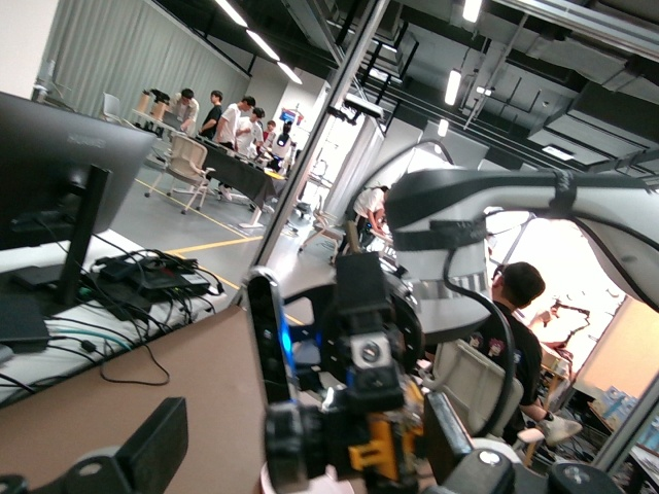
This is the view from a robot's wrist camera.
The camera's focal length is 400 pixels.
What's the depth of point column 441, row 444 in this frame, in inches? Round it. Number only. 5
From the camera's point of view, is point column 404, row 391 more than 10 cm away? Yes
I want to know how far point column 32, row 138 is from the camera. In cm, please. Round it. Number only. 72
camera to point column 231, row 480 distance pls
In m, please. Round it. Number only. 0.68
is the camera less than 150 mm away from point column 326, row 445 No
